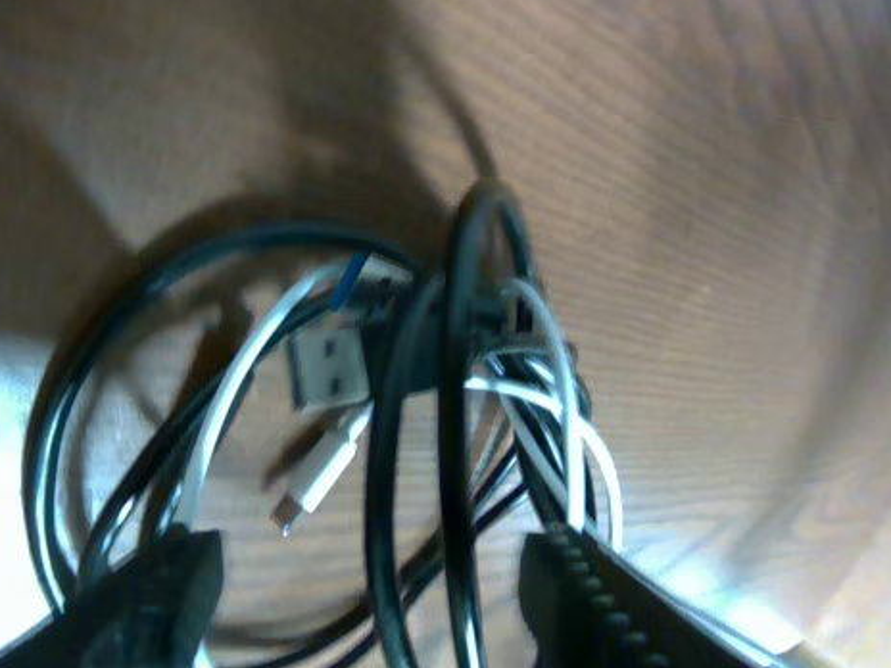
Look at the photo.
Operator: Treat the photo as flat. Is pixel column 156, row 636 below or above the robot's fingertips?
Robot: In the photo, pixel column 156, row 636 is below the robot's fingertips.
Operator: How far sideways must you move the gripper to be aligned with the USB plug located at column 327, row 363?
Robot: I'd say 0.9 centimeters to the left.
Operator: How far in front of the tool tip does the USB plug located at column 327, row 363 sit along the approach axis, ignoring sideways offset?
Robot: Looks like 4.4 centimeters.
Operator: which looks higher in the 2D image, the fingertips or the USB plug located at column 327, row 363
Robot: In the 2D image, the USB plug located at column 327, row 363 appears higher than the fingertips.
